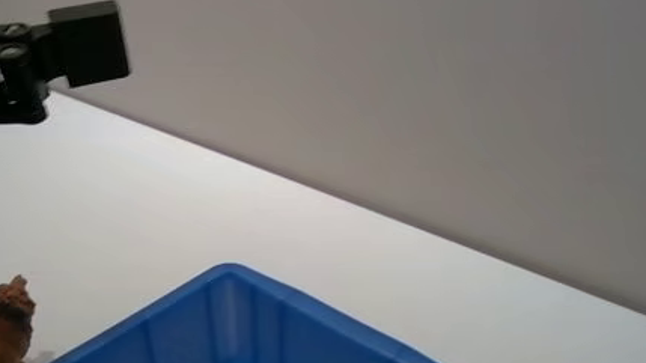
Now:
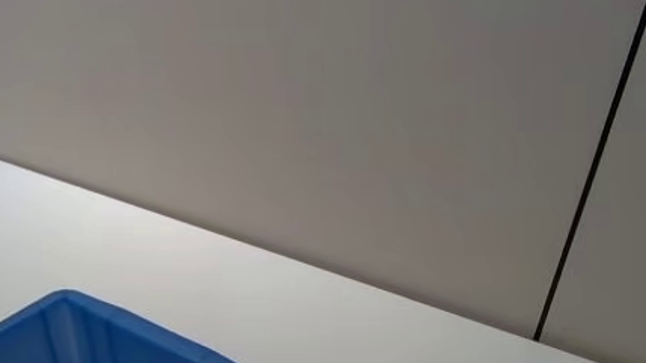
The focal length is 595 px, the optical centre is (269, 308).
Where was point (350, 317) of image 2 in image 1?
[525, 311]
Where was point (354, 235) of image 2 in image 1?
[531, 219]
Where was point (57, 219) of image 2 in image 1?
[192, 183]
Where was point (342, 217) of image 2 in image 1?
[519, 197]
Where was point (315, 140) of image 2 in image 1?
[499, 108]
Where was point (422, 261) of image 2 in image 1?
[614, 253]
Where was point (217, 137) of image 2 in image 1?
[378, 101]
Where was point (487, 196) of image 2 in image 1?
out of view
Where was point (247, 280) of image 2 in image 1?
[403, 262]
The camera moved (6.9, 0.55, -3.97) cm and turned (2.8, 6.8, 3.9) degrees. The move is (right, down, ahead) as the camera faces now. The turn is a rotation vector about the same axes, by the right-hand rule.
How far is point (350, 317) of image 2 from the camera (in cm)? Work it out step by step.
In image 1: (525, 311)
Lens distortion: small
With the camera's turn undone = (525, 311) rotated by (-2.8, -6.8, -3.9) degrees = (446, 325)
Parallax in x = 446 - 350 = 96 px
Pixels from centre = 446 - 269 = 177 px
Depth = (focal length × move right - pixels from centre × move ahead) / parallax = (595 × 6.9 - 177 × (-3.97)) / 96 = (4105.5 - (-702.69)) / 96 = 4808.19 / 96 = 50.1 cm
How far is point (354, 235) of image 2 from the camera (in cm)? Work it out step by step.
In image 1: (531, 219)
Lens distortion: small
With the camera's turn undone = (531, 219) rotated by (-2.8, -6.8, -3.9) degrees = (444, 237)
Parallax in x = 444 - 354 = 90 px
Pixels from centre = 444 - 269 = 175 px
Depth = (focal length × move right - pixels from centre × move ahead) / parallax = (595 × 6.9 - 175 × (-3.97)) / 90 = (4105.5 - (-694.75)) / 90 = 4800.25 / 90 = 53.3 cm
